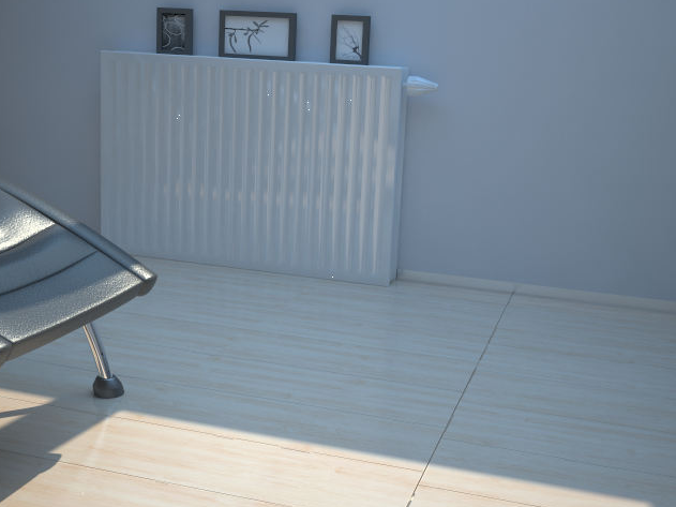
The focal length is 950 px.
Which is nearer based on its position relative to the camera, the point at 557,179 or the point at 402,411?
the point at 402,411

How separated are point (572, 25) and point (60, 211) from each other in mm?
1909

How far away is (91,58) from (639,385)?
2463 millimetres

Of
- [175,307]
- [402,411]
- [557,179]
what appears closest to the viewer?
[402,411]

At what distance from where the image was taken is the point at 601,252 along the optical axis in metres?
3.38

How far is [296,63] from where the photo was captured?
3434 millimetres

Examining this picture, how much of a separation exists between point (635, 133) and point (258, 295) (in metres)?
1.42

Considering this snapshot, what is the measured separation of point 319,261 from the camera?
3.57 meters

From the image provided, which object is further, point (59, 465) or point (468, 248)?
point (468, 248)

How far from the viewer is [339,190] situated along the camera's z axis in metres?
3.49

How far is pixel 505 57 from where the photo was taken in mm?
3337

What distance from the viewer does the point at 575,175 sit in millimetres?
3348

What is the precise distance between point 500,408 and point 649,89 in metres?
1.41

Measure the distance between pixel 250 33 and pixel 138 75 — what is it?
0.47 metres

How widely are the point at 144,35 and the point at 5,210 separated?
5.79 ft

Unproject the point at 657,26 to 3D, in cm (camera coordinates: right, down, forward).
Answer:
(107, -76, 317)

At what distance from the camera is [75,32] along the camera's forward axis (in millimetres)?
3811

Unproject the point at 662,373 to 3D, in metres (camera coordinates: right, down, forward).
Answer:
(0.92, 0.34, 2.72)

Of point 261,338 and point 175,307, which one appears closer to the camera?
point 261,338

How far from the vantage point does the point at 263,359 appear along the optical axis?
2.67m

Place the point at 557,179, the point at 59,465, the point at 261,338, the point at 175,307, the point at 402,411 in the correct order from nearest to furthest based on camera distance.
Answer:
the point at 59,465 < the point at 402,411 < the point at 261,338 < the point at 175,307 < the point at 557,179

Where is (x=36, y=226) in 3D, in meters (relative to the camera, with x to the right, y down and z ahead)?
(-0.68, -0.06, 2.14)

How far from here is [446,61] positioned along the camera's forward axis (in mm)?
3401
